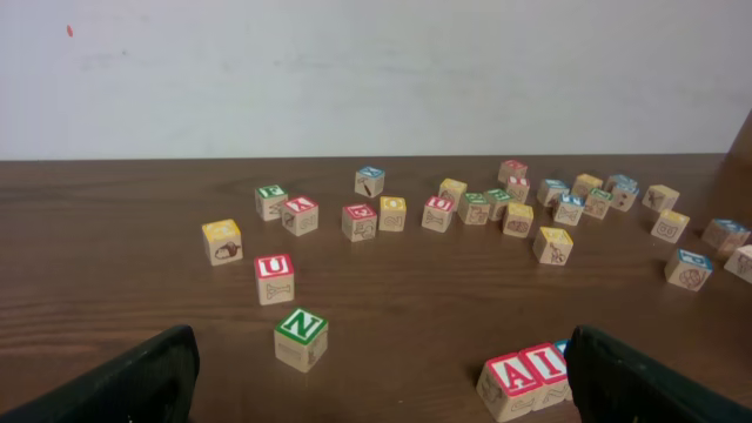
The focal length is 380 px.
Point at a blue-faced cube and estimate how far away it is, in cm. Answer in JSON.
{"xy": [369, 176], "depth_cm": 50.7}
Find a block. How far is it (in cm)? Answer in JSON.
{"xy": [301, 333], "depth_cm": 27.1}
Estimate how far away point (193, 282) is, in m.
0.347
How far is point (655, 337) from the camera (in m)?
0.343
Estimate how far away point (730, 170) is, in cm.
76.6
